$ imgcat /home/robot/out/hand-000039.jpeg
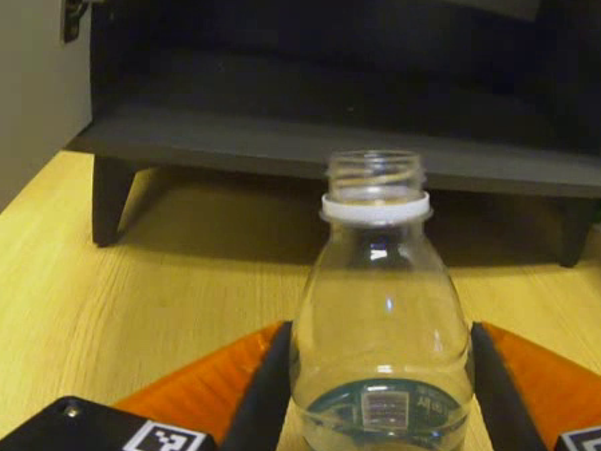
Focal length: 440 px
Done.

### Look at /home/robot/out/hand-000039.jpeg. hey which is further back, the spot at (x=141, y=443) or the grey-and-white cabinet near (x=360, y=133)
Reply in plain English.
The grey-and-white cabinet near (x=360, y=133) is the farther one.

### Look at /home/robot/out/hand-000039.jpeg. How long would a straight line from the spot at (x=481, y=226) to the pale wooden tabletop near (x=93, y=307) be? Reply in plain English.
Straight line: 378 mm.

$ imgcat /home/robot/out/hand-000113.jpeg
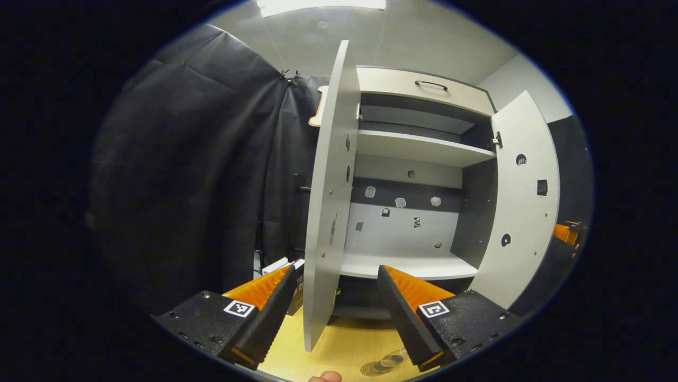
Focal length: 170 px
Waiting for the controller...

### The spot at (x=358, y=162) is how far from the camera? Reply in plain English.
Somewhere near 718 mm.

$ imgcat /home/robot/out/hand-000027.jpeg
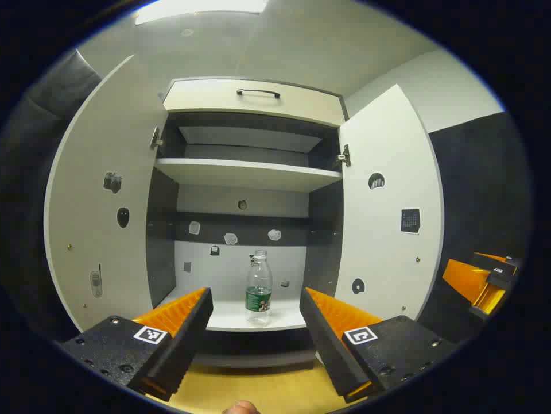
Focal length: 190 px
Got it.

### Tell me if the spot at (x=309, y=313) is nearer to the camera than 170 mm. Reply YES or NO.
YES

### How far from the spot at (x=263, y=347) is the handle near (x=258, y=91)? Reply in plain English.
Just about 885 mm.

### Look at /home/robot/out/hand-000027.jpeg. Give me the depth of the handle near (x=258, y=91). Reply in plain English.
About 420 mm from the camera.

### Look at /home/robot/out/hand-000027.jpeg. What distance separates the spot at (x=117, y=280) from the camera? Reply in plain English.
It's about 195 mm away.

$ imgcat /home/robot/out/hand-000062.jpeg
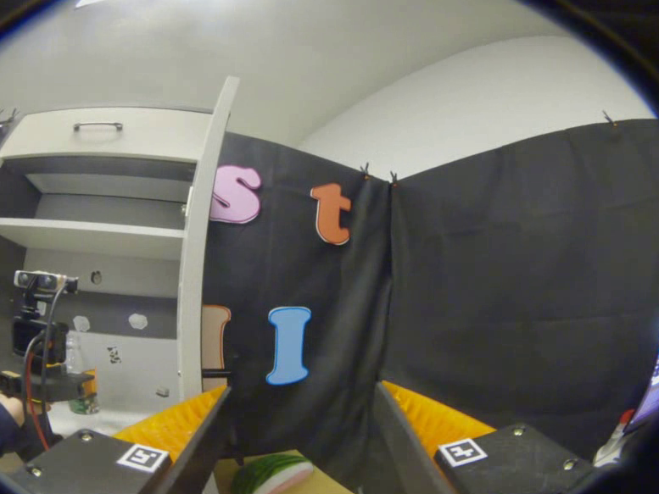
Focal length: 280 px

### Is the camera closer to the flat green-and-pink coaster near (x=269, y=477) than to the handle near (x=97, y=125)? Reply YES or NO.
NO

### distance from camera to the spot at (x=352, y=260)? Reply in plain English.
Close to 1012 mm.

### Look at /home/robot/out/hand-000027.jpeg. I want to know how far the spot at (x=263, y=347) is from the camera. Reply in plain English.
Close to 429 mm.

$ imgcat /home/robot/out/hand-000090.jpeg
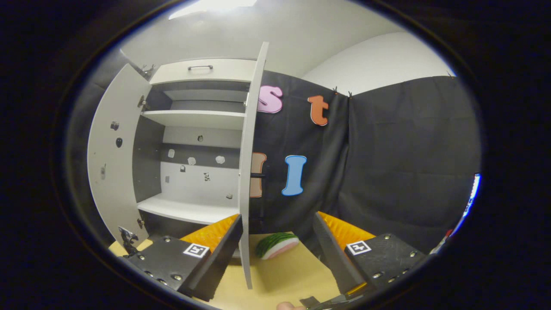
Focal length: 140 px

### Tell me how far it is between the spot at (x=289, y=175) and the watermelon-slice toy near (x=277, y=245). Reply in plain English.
Just about 505 mm.

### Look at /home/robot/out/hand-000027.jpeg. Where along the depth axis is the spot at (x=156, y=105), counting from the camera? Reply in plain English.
The camera is 288 mm from the spot at (x=156, y=105).

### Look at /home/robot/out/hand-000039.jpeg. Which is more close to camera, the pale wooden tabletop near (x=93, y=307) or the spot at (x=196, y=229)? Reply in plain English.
The pale wooden tabletop near (x=93, y=307), I think.

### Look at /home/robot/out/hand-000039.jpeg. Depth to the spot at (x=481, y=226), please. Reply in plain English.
422 mm, roughly.

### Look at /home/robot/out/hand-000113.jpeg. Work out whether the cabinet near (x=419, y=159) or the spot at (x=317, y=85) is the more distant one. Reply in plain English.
Probably the spot at (x=317, y=85).

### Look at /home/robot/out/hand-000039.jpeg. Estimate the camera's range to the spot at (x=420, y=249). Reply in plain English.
Somewhere near 123 mm.

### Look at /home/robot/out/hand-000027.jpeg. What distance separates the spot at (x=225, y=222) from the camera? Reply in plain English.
625 mm from the camera.

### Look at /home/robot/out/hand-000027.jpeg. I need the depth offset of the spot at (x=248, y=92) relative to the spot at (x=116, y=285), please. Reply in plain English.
It's 224 mm farther away.

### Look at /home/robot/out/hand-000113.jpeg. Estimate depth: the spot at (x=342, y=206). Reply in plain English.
Somewhere near 321 mm.

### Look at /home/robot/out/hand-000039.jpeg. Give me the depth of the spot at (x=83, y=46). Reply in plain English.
About 223 mm.

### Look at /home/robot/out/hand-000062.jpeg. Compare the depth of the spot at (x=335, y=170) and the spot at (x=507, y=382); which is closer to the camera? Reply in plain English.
Pretty sure it's the spot at (x=507, y=382).

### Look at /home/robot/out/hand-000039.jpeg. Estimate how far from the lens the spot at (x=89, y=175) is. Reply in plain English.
Roughly 434 mm from the viewpoint.

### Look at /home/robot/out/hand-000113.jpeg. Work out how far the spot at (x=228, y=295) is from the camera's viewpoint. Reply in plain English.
That's 73 mm.

